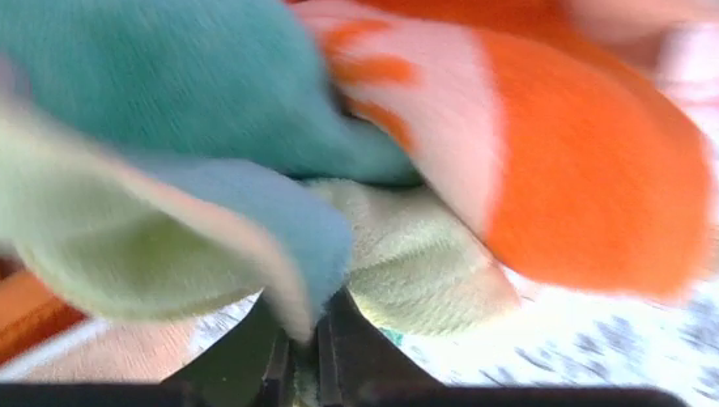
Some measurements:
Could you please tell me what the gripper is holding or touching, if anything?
A soft, fuzzy cloth.
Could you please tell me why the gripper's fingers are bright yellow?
The gripper's fingers actually look dark, close to black, rather than bright yellow.
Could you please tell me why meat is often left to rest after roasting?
Resting lets the juices settle back through the meat, so less runs out when it is carved.
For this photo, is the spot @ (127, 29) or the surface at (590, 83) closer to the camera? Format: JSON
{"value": "spot @ (127, 29)"}
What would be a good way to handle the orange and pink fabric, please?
Grasp it gently by an edge and lift it slowly so it doesn't drag other cloths along.
